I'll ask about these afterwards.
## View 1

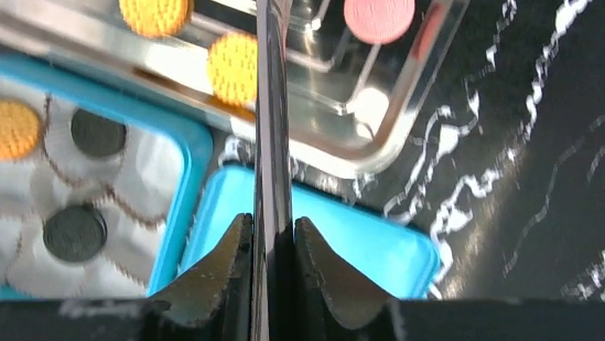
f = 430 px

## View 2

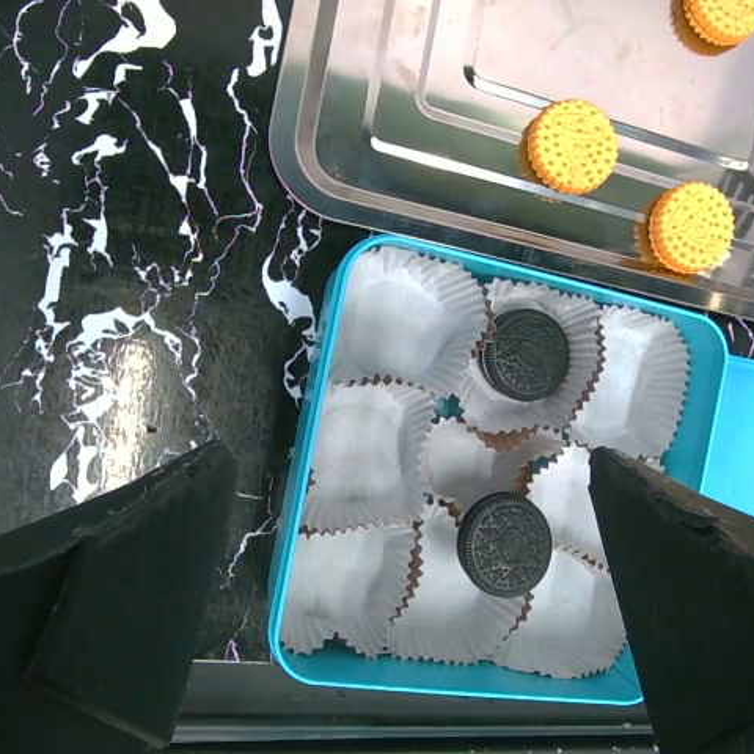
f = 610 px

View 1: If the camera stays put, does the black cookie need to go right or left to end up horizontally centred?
Right
